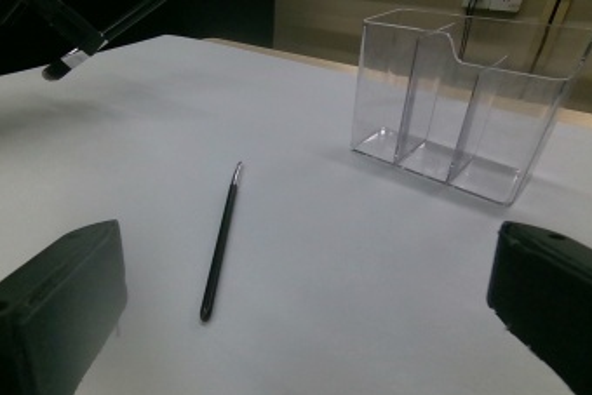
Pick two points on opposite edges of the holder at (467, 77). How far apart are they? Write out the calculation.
True size ≈ 12.5 cm
Edges: (357, 94), (554, 118)
Apparent size = √((554 - 357)² + (118 - 94)²) = 198 px
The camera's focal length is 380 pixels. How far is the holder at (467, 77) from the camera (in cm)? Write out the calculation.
Distance from the camera = focal length · true size / apparent size = 380 · 12.5 / 198 = 24.0 cm
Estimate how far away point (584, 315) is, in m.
0.07
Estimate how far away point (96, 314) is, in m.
0.07
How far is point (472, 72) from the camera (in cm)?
22.4
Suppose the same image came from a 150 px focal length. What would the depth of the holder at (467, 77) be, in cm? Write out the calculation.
Distance from the camera = focal length · true size / apparent size = 150 · 12.5 / 198 = 9.5 cm
